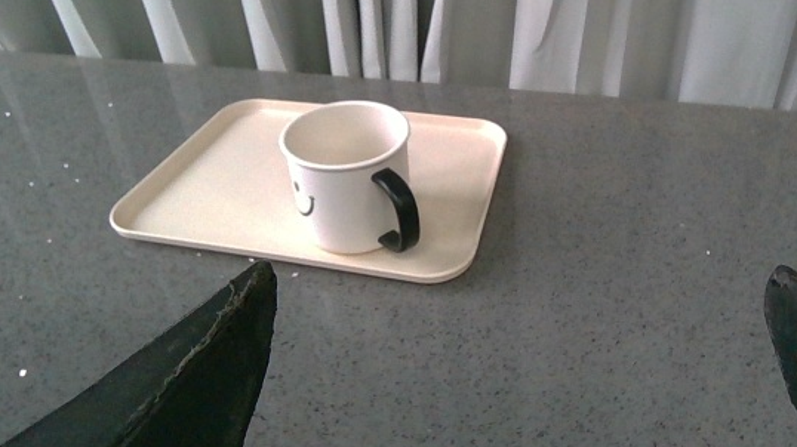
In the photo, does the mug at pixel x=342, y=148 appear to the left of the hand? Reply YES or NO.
YES.
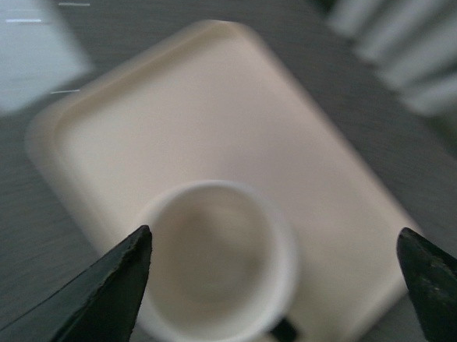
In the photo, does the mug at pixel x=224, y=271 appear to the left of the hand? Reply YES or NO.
YES.
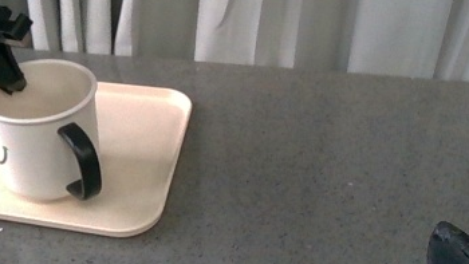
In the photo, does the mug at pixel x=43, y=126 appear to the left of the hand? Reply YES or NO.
YES.
